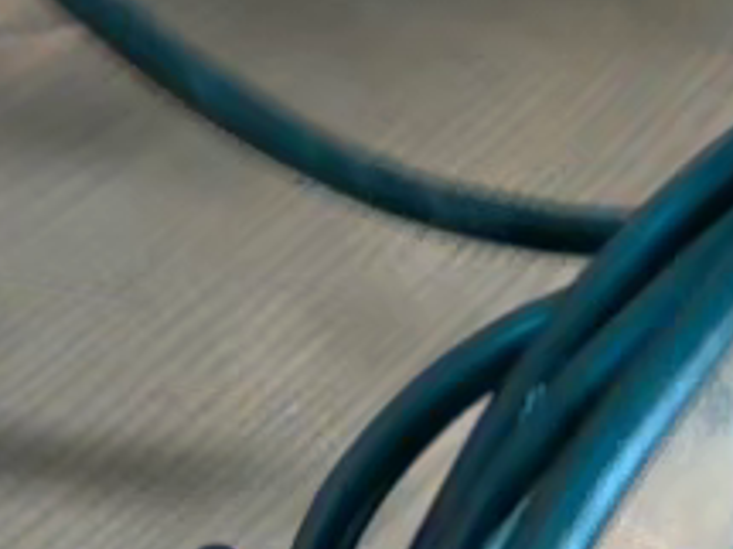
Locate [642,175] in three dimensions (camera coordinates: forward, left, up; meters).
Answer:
(0.394, -0.098, 0.036)

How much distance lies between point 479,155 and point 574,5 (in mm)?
92

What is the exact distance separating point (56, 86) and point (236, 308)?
8.0cm

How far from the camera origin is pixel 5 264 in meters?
0.280

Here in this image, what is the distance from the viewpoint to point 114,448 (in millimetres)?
273

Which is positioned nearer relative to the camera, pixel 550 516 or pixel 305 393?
pixel 550 516

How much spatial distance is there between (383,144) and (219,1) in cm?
6.8

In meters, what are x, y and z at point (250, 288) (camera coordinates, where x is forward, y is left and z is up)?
(0.308, 0.032, -0.003)

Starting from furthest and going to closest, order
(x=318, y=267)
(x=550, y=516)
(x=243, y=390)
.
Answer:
(x=318, y=267), (x=243, y=390), (x=550, y=516)

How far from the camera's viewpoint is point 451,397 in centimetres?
9.1

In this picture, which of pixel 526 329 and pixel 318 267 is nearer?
pixel 526 329

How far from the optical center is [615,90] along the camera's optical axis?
0.406 meters

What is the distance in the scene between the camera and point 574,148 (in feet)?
1.263

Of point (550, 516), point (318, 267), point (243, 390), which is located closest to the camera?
point (550, 516)

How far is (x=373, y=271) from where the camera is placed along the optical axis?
0.328 metres

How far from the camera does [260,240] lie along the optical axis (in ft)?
1.033

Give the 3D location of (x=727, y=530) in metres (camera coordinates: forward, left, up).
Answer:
(0.343, -0.111, -0.078)

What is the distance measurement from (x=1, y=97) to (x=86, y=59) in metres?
0.028

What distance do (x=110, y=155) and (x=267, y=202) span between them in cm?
4.7

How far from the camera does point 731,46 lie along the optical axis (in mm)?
447

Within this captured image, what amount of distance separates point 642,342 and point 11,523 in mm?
208

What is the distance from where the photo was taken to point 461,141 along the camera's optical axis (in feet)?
1.192
